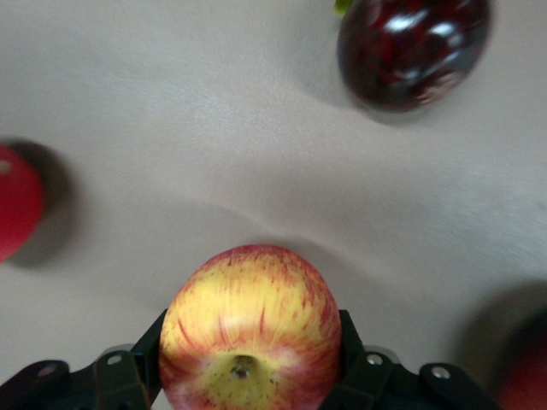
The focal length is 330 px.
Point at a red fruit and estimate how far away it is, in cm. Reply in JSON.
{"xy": [407, 50], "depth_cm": 12.5}
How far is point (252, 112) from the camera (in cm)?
18.0
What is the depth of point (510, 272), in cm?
18.3
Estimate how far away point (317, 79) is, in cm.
17.5
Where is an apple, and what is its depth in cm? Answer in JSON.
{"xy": [251, 336], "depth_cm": 10.7}
